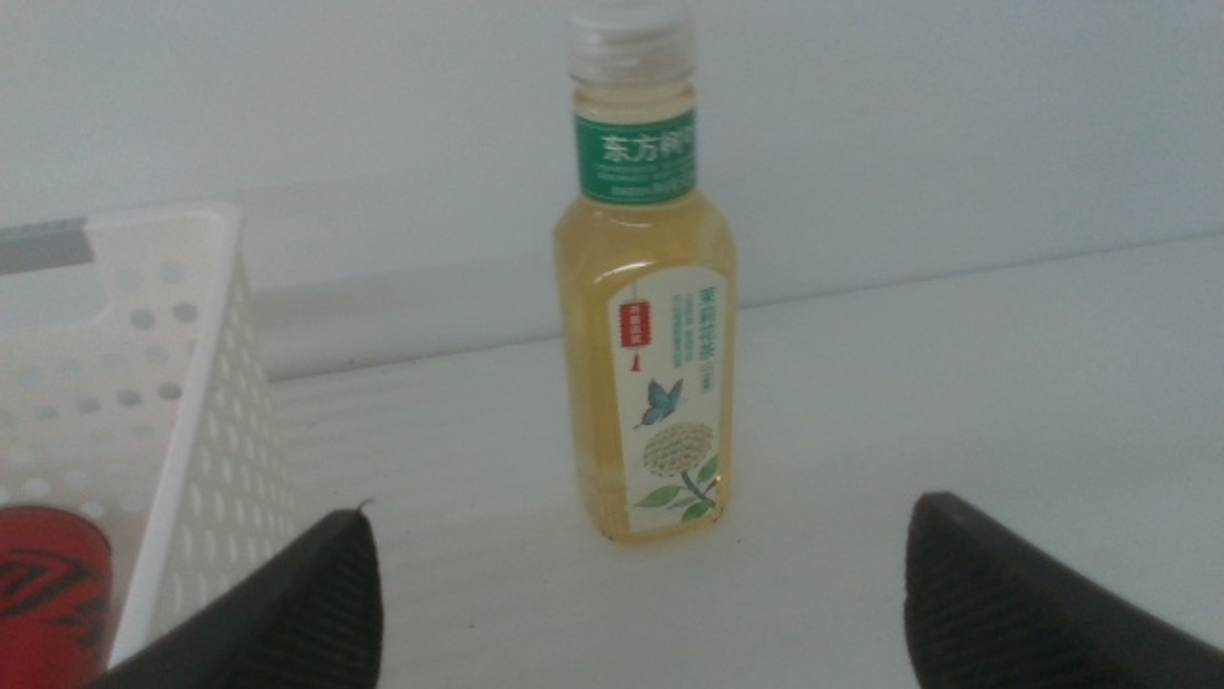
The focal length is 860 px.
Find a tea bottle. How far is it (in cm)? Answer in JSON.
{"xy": [651, 288], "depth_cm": 28.7}
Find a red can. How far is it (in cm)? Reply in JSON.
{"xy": [46, 573], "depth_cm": 30.6}
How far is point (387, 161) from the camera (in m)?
0.430
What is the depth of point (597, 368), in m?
0.307
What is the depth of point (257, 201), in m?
0.427
